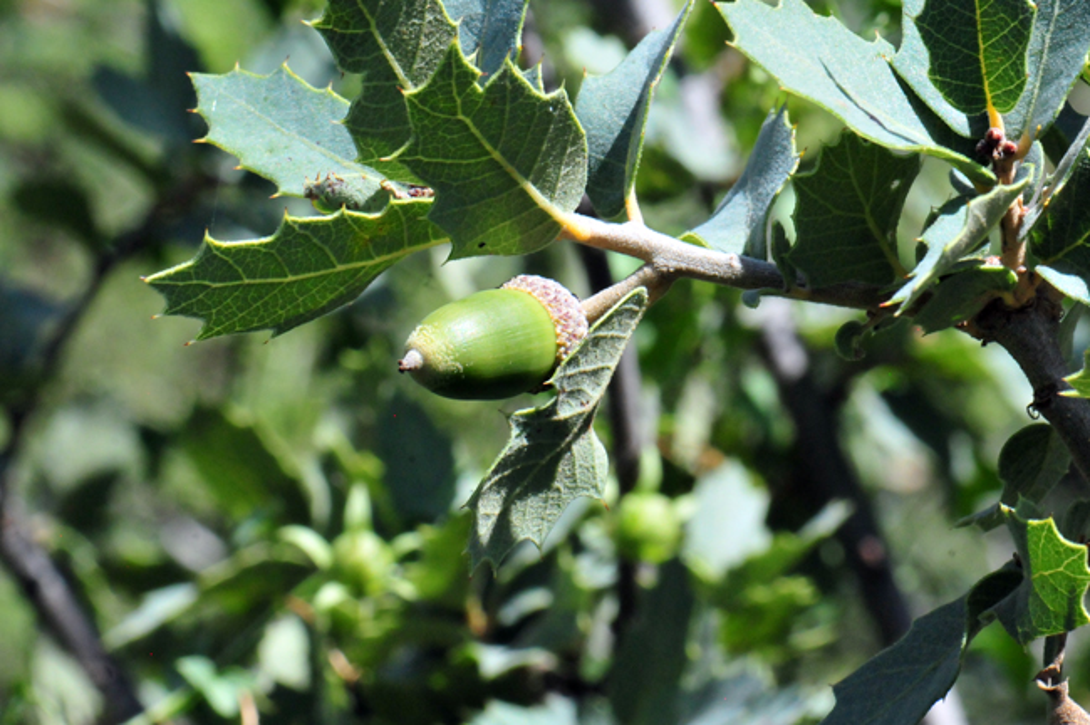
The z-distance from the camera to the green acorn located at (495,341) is 15.3 centimetres.
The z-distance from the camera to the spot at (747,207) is 17.0 centimetres.
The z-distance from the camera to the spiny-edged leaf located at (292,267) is 15.5 centimetres.
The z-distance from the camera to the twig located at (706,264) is 16.0 centimetres.
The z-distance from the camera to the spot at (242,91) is 16.7 centimetres.
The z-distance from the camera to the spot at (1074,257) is 15.5 centimetres.
